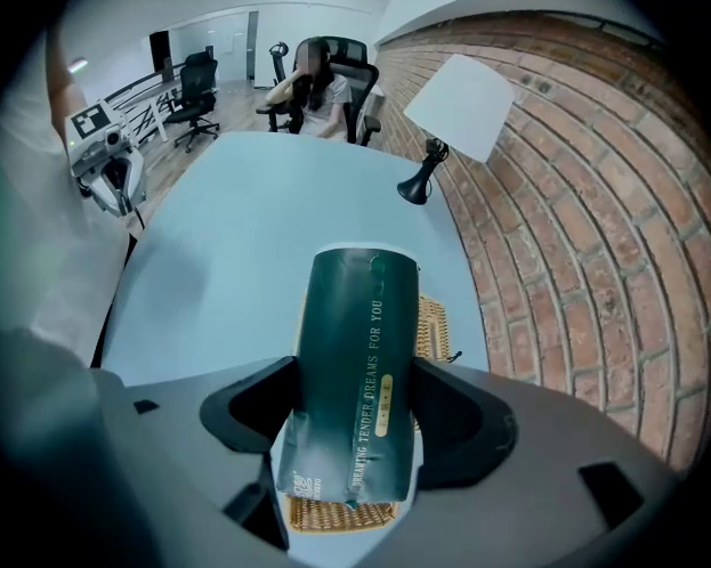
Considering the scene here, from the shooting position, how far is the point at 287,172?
38.3 centimetres

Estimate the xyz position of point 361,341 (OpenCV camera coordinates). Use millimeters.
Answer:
(3, 28, 81)

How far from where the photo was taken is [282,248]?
30.2cm

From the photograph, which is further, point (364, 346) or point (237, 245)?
point (237, 245)

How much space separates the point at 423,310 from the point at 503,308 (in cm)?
23.5

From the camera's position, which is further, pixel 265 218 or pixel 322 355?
pixel 265 218

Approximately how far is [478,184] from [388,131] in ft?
3.713

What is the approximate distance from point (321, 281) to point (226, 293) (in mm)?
246

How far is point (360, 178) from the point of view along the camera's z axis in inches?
17.19

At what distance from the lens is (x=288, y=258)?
0.298 meters

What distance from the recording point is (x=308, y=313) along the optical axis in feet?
0.308

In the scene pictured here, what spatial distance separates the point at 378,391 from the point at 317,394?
1.16 inches

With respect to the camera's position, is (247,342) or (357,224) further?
(357,224)

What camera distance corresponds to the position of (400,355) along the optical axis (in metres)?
0.083

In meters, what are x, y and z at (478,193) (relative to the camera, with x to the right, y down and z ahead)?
(0.334, -0.243, 0.377)

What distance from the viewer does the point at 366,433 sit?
7.0 cm

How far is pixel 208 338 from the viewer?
21.4cm

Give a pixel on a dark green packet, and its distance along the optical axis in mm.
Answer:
(358, 379), 76 mm
